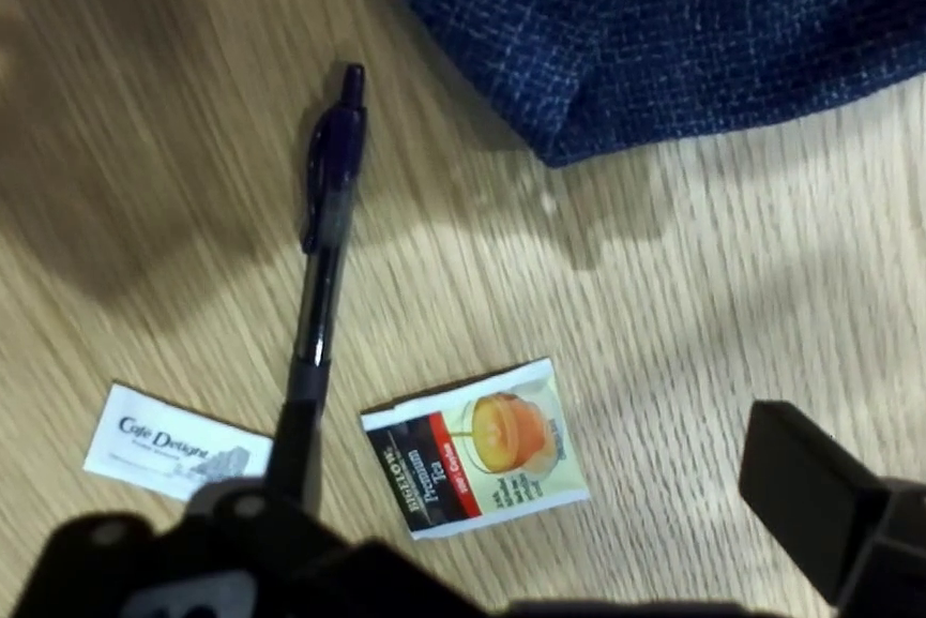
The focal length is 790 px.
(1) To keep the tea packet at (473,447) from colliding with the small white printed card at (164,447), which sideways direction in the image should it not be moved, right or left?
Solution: left
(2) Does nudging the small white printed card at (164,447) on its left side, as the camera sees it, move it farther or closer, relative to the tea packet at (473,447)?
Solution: closer
